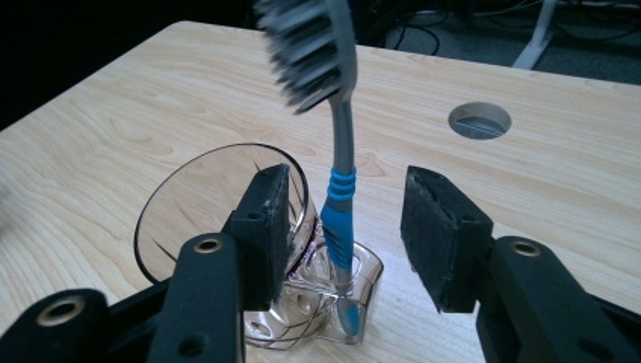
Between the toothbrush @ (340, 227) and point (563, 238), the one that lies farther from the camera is point (563, 238).
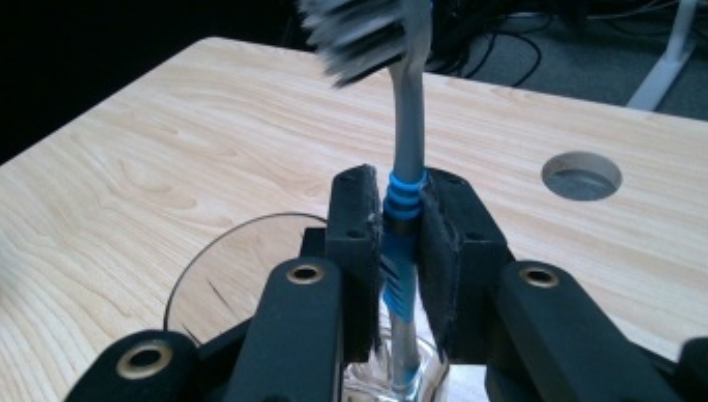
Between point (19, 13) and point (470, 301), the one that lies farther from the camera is point (19, 13).
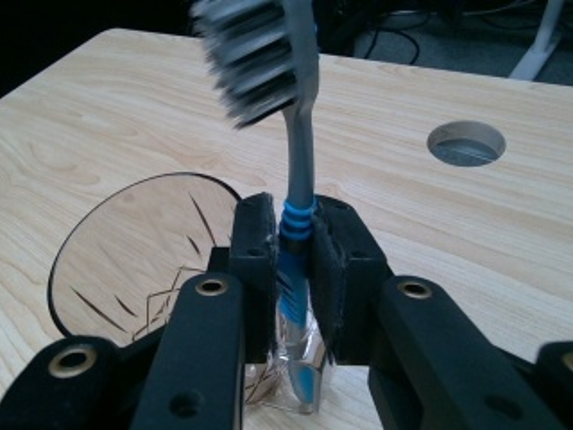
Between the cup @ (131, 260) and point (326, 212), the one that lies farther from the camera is the cup @ (131, 260).
